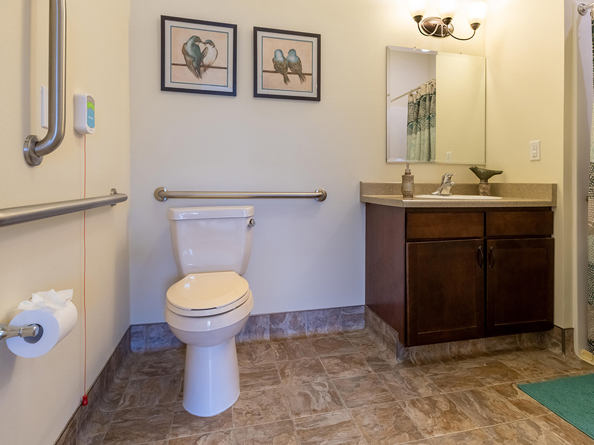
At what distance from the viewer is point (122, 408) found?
1536 mm

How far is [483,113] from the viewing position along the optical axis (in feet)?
7.97

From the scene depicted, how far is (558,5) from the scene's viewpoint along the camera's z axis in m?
1.83

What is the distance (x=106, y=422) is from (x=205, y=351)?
1.42 ft

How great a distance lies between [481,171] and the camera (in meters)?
2.24

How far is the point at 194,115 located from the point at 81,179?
3.03 ft

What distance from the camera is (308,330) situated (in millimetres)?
2306

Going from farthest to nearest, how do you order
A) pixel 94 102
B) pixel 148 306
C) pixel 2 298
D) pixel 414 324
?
1. pixel 148 306
2. pixel 414 324
3. pixel 94 102
4. pixel 2 298

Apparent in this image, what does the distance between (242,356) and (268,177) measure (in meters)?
1.03

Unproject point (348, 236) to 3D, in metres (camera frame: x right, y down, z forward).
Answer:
(0.33, 0.09, 2.33)

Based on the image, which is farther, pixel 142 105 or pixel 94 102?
pixel 142 105

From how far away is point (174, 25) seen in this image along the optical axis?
2.10 metres

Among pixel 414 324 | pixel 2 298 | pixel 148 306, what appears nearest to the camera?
pixel 2 298

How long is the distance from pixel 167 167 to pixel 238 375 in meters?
1.18

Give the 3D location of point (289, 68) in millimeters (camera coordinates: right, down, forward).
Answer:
(-41, -914, 2206)

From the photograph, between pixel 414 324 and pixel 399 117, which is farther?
pixel 399 117

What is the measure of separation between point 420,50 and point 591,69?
3.13ft

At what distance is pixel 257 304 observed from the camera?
2248 mm

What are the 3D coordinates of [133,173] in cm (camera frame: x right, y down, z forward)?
(-89, -27, 209)

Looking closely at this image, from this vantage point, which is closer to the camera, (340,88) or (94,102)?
(94,102)

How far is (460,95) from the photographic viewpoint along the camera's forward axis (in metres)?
2.40

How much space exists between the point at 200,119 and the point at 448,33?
1678 millimetres

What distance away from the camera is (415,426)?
53.1 inches
